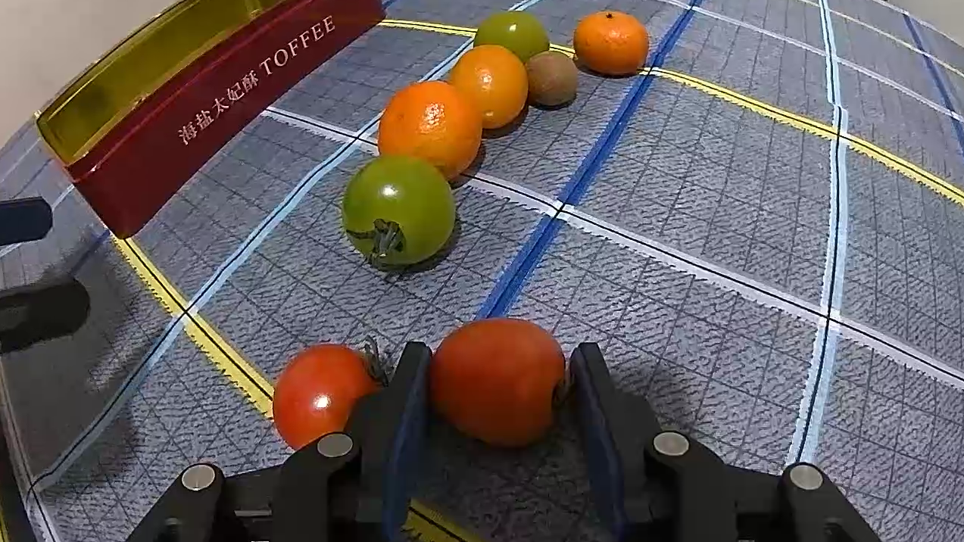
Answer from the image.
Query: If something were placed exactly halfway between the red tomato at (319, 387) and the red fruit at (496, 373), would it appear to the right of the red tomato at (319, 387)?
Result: Yes
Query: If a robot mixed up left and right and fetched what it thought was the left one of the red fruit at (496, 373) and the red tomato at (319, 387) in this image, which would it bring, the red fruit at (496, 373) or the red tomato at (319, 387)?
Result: The red fruit
